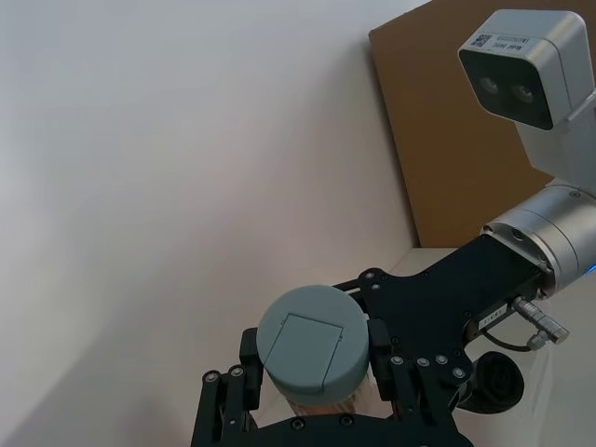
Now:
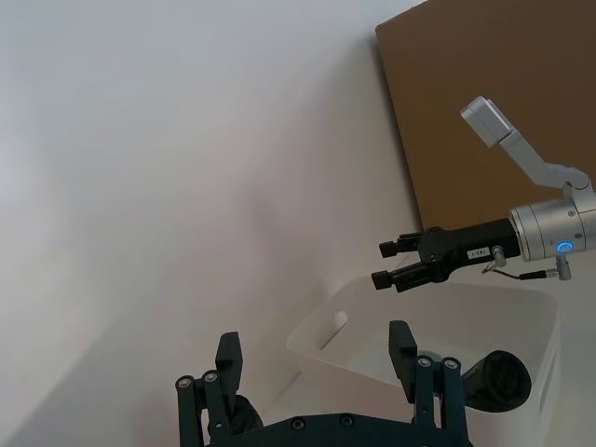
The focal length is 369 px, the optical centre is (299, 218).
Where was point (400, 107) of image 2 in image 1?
[394, 112]
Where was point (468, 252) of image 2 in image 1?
moved
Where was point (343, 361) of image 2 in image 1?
hidden
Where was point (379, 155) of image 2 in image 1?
[373, 159]
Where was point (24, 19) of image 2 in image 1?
[20, 23]
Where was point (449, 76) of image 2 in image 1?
[441, 82]
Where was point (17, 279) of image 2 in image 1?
[12, 284]
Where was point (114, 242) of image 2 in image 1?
[109, 246]
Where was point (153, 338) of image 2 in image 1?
[148, 342]
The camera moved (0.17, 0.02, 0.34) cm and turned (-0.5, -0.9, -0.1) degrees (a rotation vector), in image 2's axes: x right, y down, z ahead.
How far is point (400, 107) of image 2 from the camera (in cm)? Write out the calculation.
In image 1: (394, 112)
Lens distortion: small
With the camera's turn undone = (394, 112) rotated by (0.5, 0.9, 0.1) degrees = (401, 108)
Disparity in x = 401 - 400 = 1 px, too small to triangulate
Depth by eye: about 78.7 cm
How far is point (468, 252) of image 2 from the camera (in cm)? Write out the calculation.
In image 1: it moved, so can't triangulate
Depth by eye: about 37.7 cm
